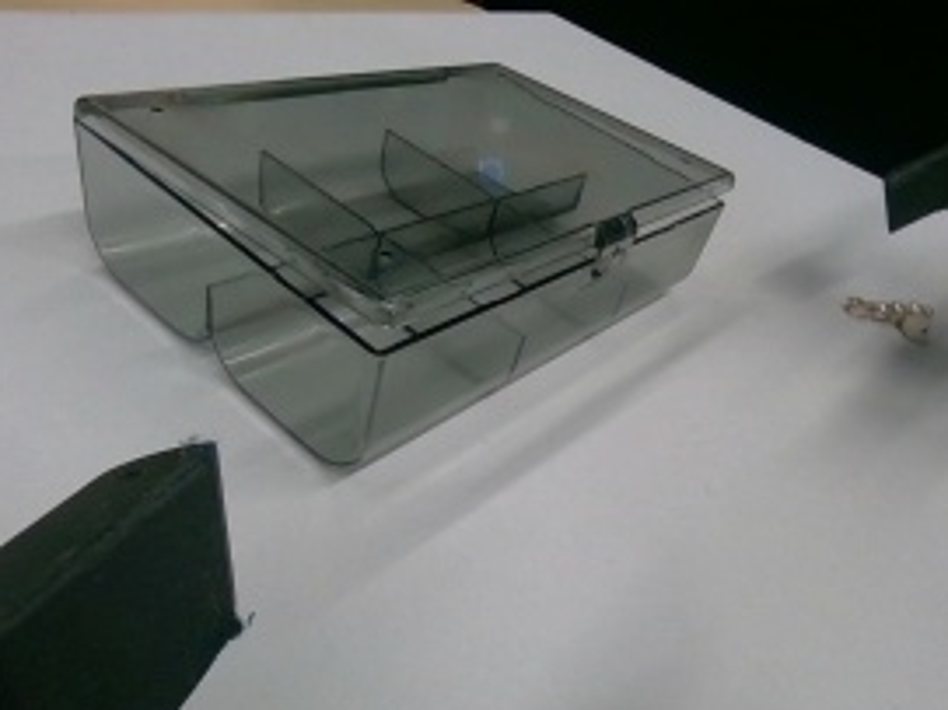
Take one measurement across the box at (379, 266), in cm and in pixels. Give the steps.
Actual size ≈ 20.5 cm
Edges: (127, 287), (709, 240)
Size in the image = sqrt((709 - 127)^2 + (287 - 240)^2) = 584 px
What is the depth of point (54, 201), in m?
0.252
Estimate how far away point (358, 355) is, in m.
0.169
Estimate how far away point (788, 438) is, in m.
0.267
